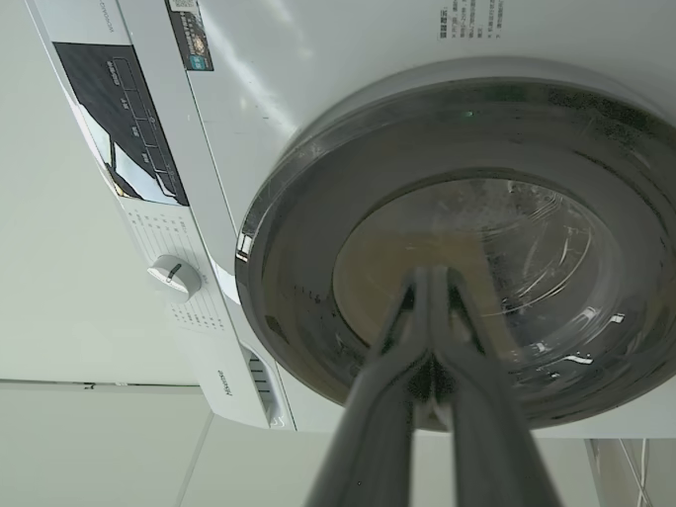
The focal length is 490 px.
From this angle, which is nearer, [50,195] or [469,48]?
[469,48]

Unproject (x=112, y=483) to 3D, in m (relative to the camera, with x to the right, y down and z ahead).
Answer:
(-0.637, 0.658, 1.501)

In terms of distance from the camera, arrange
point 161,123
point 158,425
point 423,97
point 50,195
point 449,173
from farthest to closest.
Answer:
1. point 158,425
2. point 50,195
3. point 161,123
4. point 449,173
5. point 423,97

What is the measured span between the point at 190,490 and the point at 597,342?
4.235 ft

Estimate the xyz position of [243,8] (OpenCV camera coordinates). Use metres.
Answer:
(-0.069, -0.181, 0.376)

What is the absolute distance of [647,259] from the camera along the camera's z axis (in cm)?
40.3

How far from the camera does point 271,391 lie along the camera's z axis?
700mm

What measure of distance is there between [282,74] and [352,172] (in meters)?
0.10

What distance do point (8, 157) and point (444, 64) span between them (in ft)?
3.96

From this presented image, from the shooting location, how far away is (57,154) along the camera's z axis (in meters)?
1.21

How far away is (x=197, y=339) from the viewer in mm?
664

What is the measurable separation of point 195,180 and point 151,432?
1.36 m

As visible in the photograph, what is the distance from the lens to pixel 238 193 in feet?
1.61

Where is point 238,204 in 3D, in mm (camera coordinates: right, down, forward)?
(-95, -48, 499)

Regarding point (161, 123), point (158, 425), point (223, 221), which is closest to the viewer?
point (161, 123)

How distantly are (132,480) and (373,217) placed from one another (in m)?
1.38

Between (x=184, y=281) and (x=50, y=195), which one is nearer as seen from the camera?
(x=184, y=281)

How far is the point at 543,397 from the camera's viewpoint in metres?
0.57

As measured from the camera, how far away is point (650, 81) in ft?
1.14

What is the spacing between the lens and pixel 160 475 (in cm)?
149.5

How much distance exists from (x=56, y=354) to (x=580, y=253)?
1.74 m

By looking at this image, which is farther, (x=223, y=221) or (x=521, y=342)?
(x=521, y=342)

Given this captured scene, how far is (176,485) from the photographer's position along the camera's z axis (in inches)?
57.43
